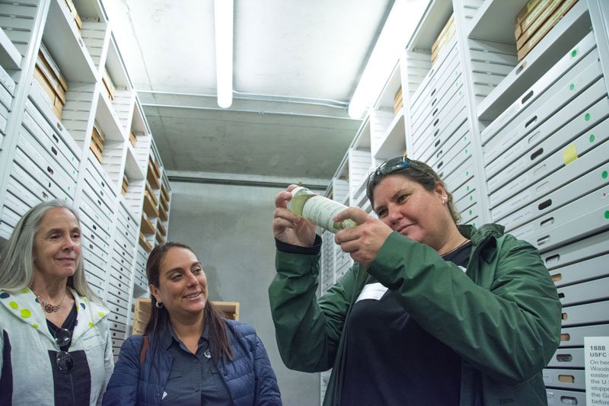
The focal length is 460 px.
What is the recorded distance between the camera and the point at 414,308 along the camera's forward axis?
806 millimetres

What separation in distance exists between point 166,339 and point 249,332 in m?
0.37

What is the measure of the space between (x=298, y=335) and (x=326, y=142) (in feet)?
15.7

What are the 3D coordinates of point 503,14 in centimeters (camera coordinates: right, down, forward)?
(99, -93, 226)

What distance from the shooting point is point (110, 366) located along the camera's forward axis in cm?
211

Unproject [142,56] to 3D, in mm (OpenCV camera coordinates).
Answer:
(-1535, -1387, 4324)

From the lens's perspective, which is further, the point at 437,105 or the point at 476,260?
the point at 437,105

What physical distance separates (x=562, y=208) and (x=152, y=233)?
15.4 feet

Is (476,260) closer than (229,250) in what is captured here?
Yes

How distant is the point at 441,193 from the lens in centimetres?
135

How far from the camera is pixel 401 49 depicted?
3.41m

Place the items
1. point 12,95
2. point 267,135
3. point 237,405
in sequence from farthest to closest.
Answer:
point 267,135 > point 12,95 > point 237,405

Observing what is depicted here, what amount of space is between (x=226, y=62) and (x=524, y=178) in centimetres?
269

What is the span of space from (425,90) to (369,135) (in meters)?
1.82

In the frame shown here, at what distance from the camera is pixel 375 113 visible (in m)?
4.24

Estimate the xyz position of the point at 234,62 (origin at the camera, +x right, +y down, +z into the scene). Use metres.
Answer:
(-0.67, -1.35, 4.36)

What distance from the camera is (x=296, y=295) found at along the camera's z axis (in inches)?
42.0

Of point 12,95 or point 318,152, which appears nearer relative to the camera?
point 12,95

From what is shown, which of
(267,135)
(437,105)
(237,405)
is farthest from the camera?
(267,135)

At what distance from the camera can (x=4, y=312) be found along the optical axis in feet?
5.72

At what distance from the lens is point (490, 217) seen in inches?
80.4

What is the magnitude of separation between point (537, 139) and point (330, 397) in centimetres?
128

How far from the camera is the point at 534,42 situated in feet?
6.59
